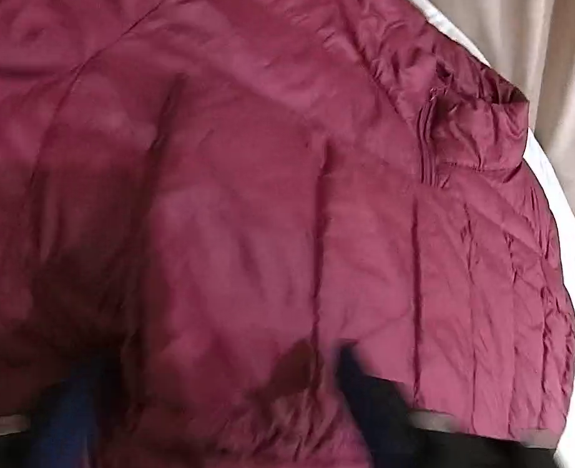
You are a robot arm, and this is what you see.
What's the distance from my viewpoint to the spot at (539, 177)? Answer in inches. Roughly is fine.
16 inches
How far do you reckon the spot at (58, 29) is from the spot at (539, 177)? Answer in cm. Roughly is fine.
49 centimetres
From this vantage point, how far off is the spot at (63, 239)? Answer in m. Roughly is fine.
0.10 metres
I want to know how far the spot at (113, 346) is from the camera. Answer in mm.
100 millimetres
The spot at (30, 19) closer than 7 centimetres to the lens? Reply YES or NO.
NO
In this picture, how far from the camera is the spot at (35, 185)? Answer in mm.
100 millimetres
